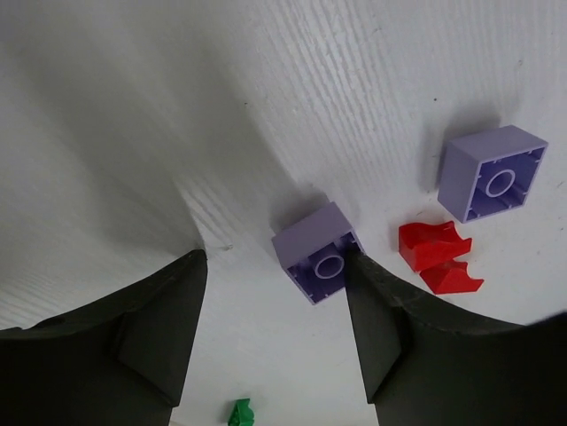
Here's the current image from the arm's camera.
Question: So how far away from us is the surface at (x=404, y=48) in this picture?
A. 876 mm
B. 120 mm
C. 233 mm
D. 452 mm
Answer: B.

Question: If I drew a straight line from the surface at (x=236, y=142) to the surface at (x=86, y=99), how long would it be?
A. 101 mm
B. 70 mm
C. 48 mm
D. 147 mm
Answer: C.

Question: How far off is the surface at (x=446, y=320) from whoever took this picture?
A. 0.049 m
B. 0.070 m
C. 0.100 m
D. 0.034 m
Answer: B.

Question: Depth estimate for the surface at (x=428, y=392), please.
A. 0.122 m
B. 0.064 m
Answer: B.

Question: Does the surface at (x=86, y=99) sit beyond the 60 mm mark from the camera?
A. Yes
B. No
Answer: A.

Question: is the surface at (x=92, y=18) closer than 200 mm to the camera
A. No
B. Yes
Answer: B.

